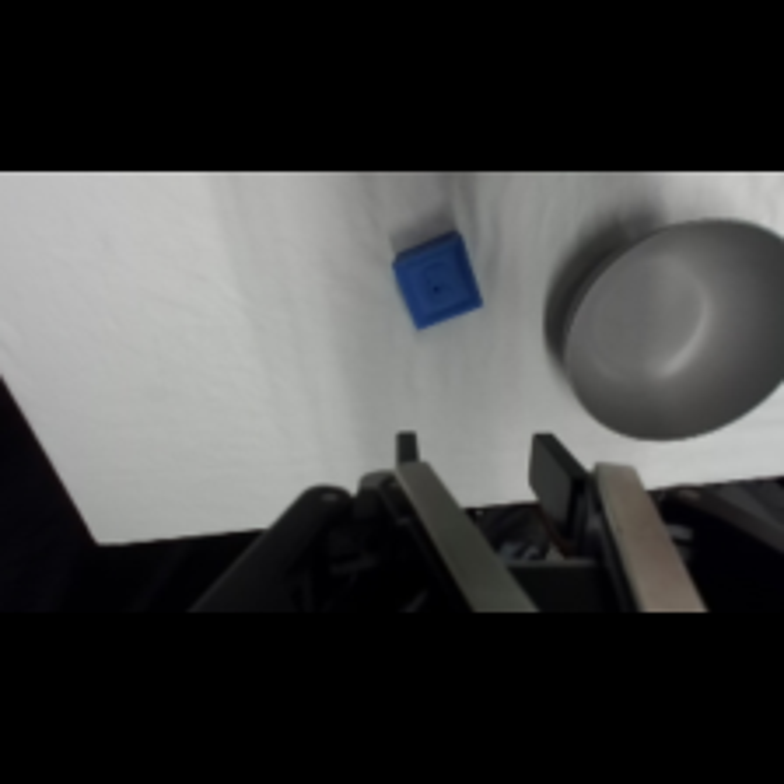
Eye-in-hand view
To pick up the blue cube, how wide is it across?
around 0.056 m

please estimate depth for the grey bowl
around 0.378 m

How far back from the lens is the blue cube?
around 0.326 m

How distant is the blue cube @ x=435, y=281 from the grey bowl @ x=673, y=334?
around 0.227 m

